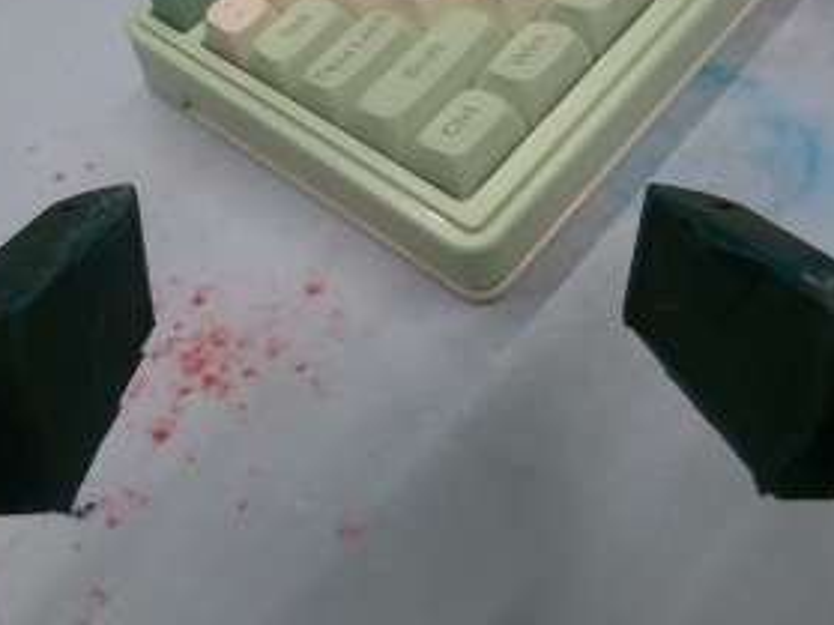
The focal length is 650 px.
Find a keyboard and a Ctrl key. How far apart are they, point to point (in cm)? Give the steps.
Keyboard: at (437, 55), depth: about 14.8 cm
Ctrl key: at (473, 136), depth: about 13.4 cm
Offset in the image plane: about 2.2 cm
Depth offset = 14.8 - 13.4 = 1.4 cm
Distance = sqrt(offset in the image plane^2 + depth offset^2) = sqrt(2.2^2 + 1.4^2) = 2.6 cm
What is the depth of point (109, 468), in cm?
15.3
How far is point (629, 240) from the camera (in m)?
0.14
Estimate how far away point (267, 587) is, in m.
0.13
